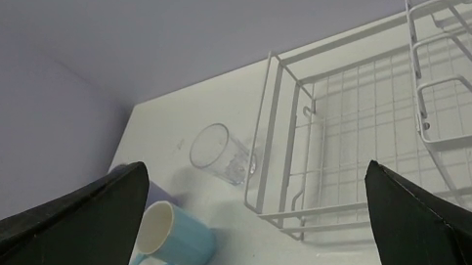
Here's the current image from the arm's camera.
[request] L/R offset to the light blue mug from the tips?
[reply] left 133 millimeters
[request] By how much, and which way, is the dish rack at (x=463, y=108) off to the side of the gripper?
[reply] right 263 millimeters
[request] The dish rack — how far ahead of the fingertips along the approach axis?
[reply] 264 millimeters
[request] Along the approach direction, how far is the light blue mug past the fingertips?
[reply] 146 millimeters
